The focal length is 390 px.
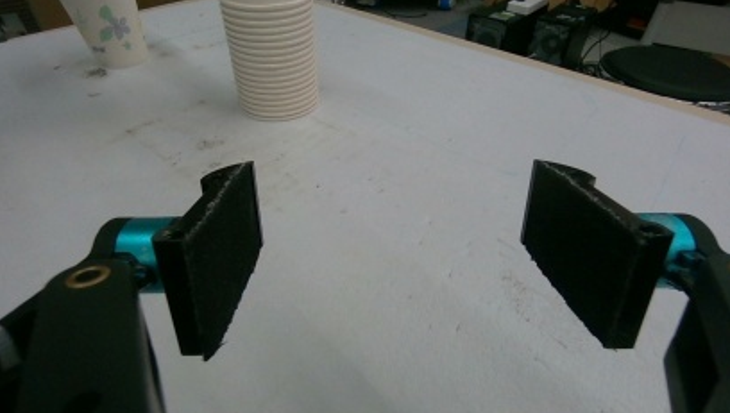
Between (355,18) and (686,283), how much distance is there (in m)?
0.556

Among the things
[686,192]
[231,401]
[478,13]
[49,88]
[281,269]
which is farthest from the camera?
[478,13]

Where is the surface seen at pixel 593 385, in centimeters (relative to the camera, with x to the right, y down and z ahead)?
(10.2, 8.0, 17.3)

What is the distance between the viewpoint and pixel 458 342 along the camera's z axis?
0.188 meters

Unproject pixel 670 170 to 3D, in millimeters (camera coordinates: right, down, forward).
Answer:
(229, -27, 292)

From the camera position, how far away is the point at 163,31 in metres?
0.511

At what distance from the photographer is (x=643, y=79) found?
91.3cm

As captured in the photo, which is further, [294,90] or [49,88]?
[49,88]

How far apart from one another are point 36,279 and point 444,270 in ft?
0.744

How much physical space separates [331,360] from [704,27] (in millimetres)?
1849

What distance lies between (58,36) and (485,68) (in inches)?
21.00

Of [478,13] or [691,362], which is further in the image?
[478,13]

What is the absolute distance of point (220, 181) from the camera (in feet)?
0.309

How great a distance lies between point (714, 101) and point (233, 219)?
1133mm

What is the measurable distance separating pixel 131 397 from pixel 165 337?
0.165 metres

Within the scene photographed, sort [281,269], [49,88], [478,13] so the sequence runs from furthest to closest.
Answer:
1. [478,13]
2. [49,88]
3. [281,269]

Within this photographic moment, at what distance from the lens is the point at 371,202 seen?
0.857ft

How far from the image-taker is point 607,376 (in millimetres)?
177

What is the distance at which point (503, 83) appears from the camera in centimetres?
40.0

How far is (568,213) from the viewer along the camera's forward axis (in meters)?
0.093

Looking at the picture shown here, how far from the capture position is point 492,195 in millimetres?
269

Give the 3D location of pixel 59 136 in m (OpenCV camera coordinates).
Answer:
(-0.253, -0.058, 0.318)
